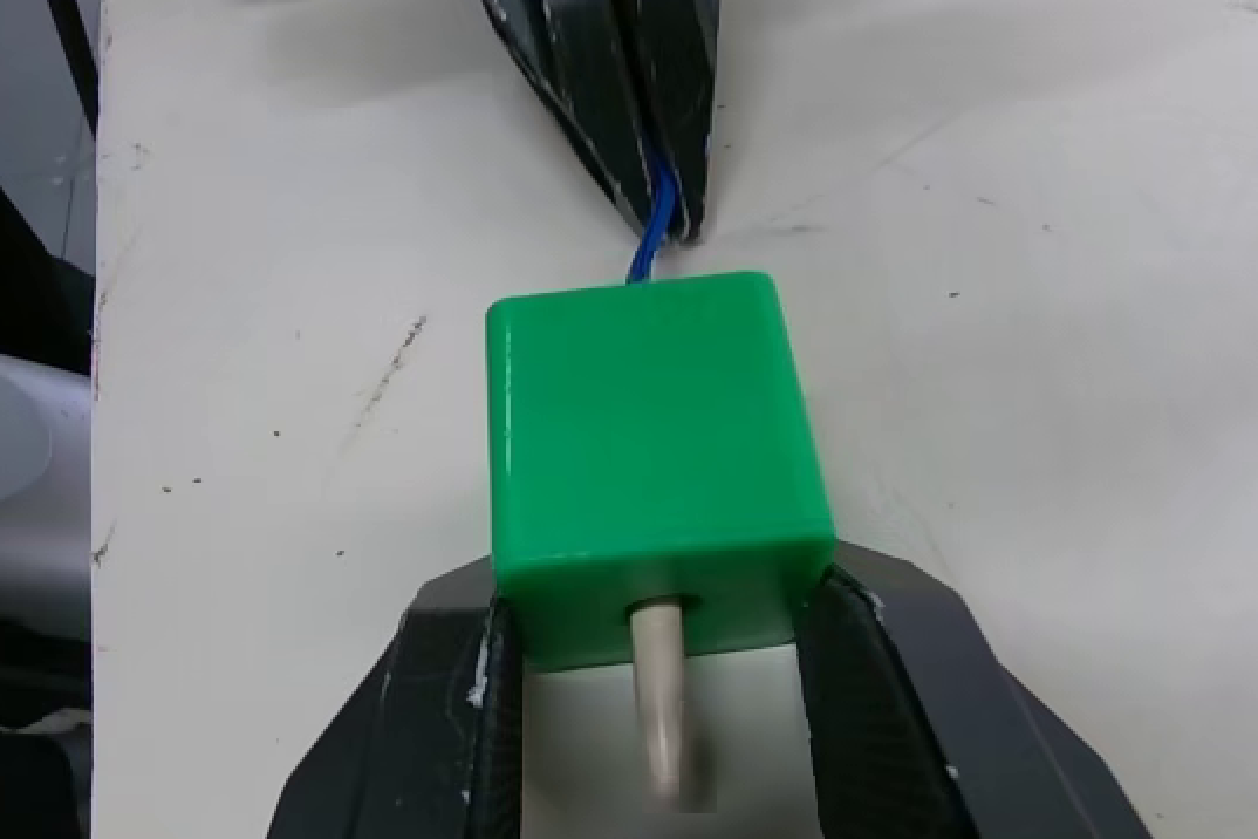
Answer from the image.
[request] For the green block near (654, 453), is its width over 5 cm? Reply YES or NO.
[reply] NO
